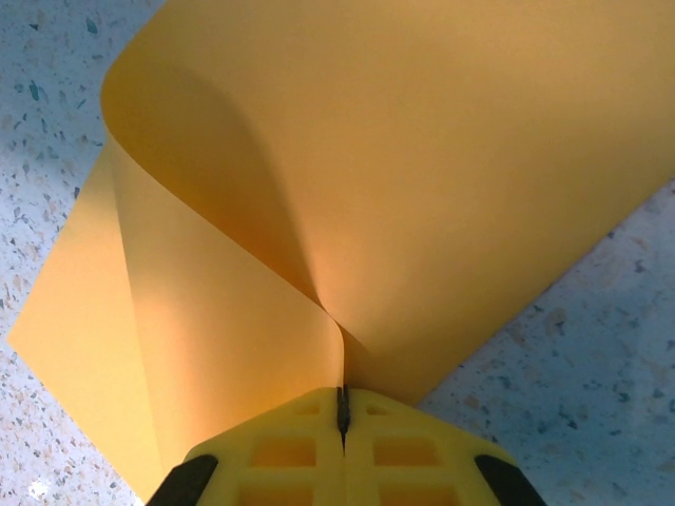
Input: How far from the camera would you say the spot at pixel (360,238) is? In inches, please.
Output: approx. 3.4 inches
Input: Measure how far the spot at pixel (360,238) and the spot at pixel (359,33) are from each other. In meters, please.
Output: approx. 0.040 meters
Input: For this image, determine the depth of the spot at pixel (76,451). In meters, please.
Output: approx. 0.132 meters
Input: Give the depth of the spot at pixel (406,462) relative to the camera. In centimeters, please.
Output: approx. 7.1 centimeters
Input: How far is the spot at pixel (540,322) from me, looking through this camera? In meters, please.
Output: approx. 0.078 meters
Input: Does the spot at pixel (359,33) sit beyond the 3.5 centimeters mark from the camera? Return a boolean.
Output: true
